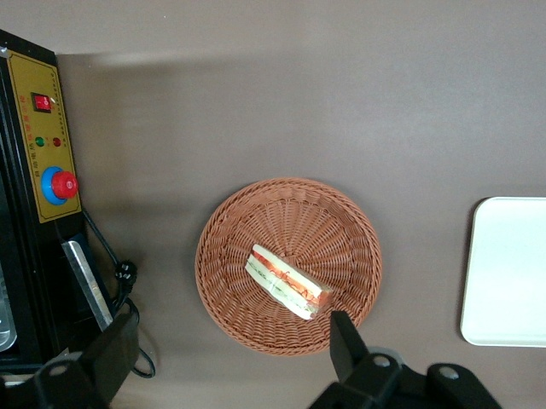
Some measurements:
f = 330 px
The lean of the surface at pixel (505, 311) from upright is 89°.
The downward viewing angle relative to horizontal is 80°.
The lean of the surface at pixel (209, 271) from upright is 27°.
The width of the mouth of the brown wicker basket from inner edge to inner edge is 273 millimetres.
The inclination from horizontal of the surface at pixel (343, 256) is 3°.
